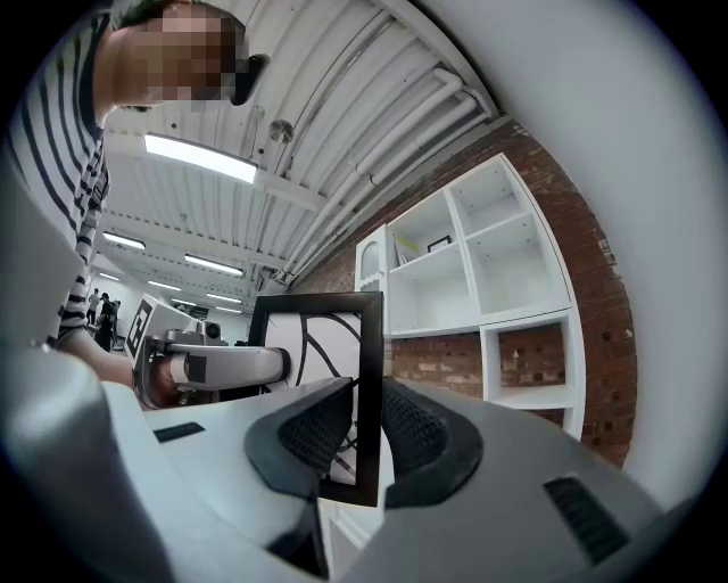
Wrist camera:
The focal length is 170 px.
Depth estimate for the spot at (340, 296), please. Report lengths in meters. Close to 0.126 m.
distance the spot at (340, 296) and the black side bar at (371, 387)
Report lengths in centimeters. About 6.8 cm, straight-line.
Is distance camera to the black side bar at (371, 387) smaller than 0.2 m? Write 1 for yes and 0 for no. 1
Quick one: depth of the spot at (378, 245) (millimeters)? Looks like 930 mm.
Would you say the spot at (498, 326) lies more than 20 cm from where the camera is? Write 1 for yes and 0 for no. 1
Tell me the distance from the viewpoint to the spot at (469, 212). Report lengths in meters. Roughly 0.717 m from the viewpoint.
